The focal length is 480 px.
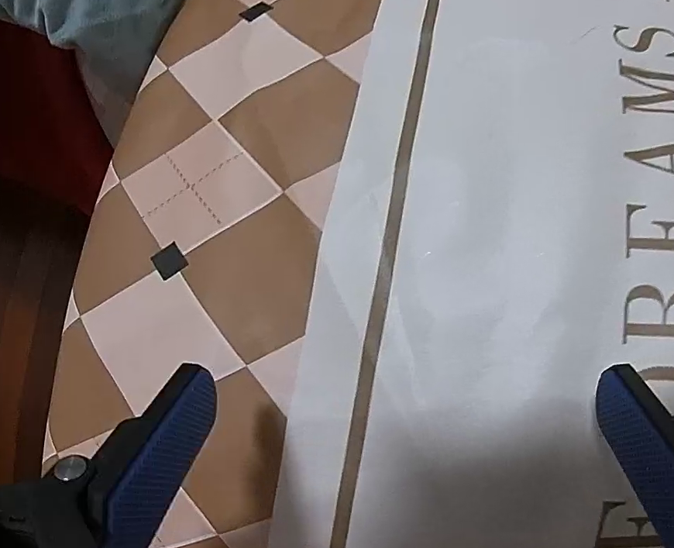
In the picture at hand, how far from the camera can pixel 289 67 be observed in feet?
0.58

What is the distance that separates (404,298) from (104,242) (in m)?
0.13

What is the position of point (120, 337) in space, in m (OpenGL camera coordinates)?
(-0.083, -0.025, -0.168)

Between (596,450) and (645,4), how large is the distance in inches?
6.65

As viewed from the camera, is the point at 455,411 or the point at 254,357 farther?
the point at 254,357

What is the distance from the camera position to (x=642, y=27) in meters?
0.14

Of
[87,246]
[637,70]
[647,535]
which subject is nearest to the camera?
[647,535]

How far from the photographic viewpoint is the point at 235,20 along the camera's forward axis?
0.20 m

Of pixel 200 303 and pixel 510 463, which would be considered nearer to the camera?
pixel 510 463

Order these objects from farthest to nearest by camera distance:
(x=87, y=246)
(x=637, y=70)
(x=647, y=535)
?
1. (x=87, y=246)
2. (x=637, y=70)
3. (x=647, y=535)

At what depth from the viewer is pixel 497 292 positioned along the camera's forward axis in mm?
131

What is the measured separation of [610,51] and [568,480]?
5.75 inches

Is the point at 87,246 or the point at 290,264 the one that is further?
the point at 87,246

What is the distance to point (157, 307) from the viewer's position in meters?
0.17

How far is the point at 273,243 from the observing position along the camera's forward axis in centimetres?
15.8

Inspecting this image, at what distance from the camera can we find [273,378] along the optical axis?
0.478 feet

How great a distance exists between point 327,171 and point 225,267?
0.05m

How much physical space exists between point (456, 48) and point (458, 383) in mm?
118

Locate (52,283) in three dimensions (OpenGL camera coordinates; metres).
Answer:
(-0.563, -0.030, -0.816)

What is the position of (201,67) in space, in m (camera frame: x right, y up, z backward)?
(-0.063, 0.091, -0.194)

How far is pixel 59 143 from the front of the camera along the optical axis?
0.35 m

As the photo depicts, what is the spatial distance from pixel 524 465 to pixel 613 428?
0.03 metres

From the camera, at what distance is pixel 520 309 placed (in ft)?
0.42
